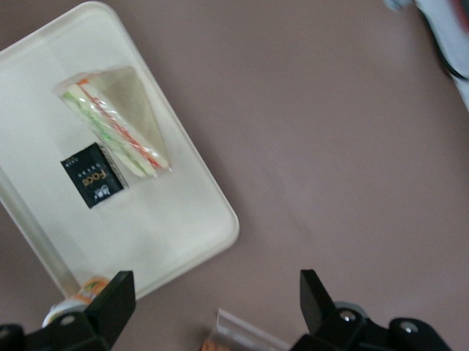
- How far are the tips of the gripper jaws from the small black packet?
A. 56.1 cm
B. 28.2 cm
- B
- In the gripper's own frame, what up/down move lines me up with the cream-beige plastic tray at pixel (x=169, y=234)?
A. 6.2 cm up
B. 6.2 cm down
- B
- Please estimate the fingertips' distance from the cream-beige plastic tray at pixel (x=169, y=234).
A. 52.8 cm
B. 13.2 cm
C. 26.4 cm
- C
